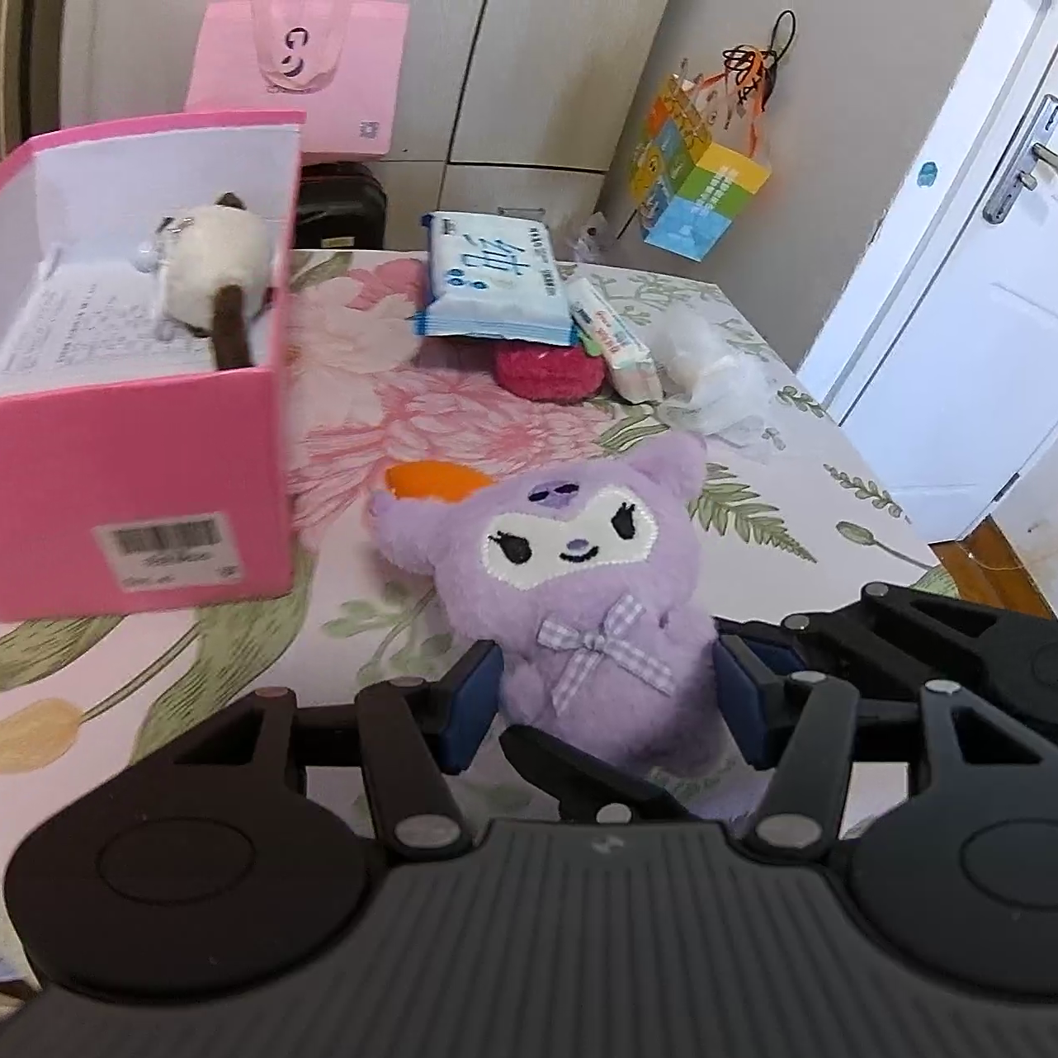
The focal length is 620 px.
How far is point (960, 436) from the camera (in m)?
1.094
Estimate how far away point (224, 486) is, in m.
0.162
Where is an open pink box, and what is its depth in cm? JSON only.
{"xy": [119, 488], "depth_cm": 14.2}
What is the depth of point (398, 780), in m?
0.071
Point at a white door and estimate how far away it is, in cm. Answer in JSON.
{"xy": [1010, 248], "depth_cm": 71.6}
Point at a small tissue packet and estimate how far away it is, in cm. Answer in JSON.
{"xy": [622, 347], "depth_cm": 33.1}
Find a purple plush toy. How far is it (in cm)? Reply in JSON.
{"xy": [589, 595], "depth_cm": 14.8}
